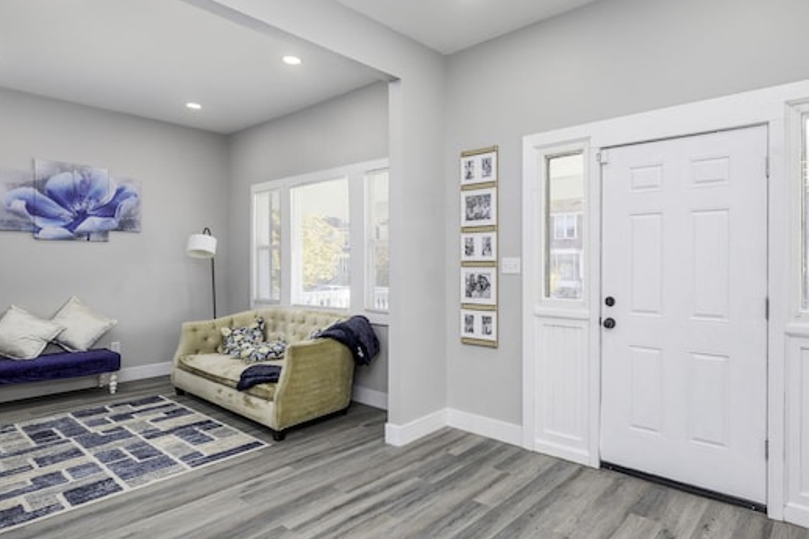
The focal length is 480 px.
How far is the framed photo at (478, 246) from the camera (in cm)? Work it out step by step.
Edge pixels: (460, 246), (497, 246)
Real size ≈ 28.5 cm
Size in pixels = 497 − 460 = 37 px
Distance = focal length × real size ÷ size in pixels = 480 × 28.5 ÷ 37 = 369.7 cm
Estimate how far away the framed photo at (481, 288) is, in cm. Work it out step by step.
Edge pixels: (478, 266), (478, 304)
Real size ≈ 29.3 cm
Size in pixels = 304 − 266 = 38 px
Distance = focal length × real size ÷ size in pixels = 480 × 29.3 ÷ 38 = 370.1 cm
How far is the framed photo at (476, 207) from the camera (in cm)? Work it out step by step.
Edge pixels: (478, 188), (478, 226)
Real size ≈ 29.2 cm
Size in pixels = 226 − 188 = 38 px
Distance = focal length × real size ÷ size in pixels = 480 × 29.2 ÷ 38 = 368.8 cm
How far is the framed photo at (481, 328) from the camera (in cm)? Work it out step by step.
Edge pixels: (478, 309), (478, 345)
Real size ≈ 27.6 cm
Size in pixels = 345 − 309 = 36 px
Distance = focal length × real size ÷ size in pixels = 480 × 27.6 ÷ 36 = 368.0 cm
